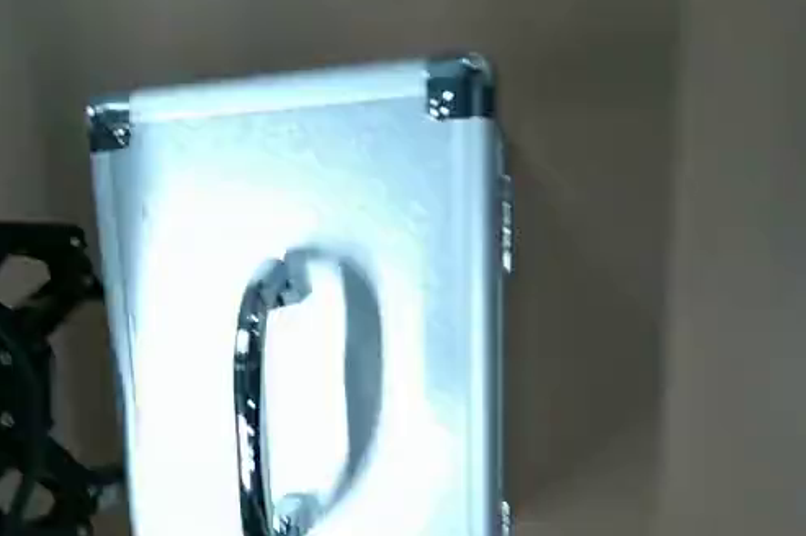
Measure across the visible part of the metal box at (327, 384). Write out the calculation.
Physical size ≈ 15.2 cm
Endpoints: (123, 406), (500, 366)
Size in pixels = sqrt((500 - 123)^2 + (406 - 366)^2) = 379 px
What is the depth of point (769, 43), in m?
0.31
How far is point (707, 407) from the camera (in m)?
0.35
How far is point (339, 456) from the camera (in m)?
0.24
